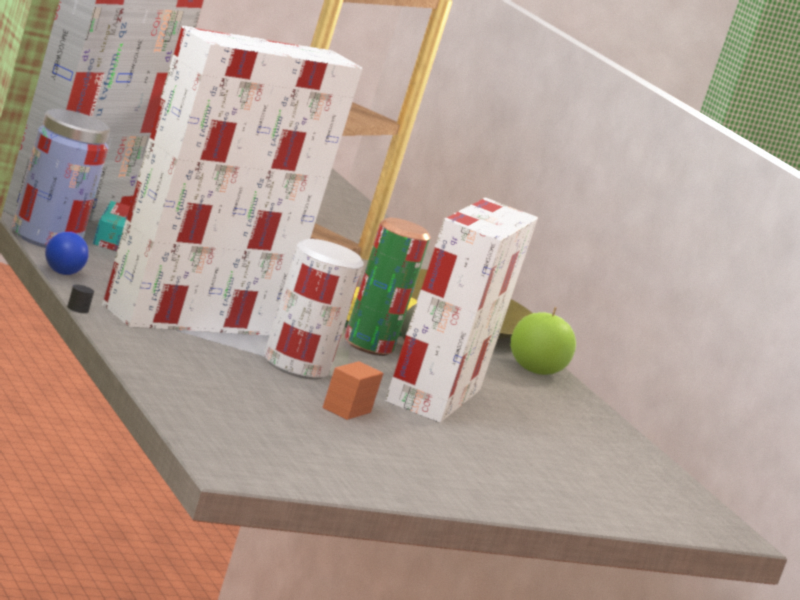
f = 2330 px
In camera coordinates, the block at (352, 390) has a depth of 2.14 m.
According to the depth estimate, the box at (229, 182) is 2.21 m from the camera.
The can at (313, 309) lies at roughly 2.20 m from the camera.
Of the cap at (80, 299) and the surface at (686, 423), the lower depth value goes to the cap at (80, 299).
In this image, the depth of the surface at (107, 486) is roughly 4.18 m.
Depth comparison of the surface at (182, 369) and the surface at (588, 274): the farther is the surface at (588, 274).
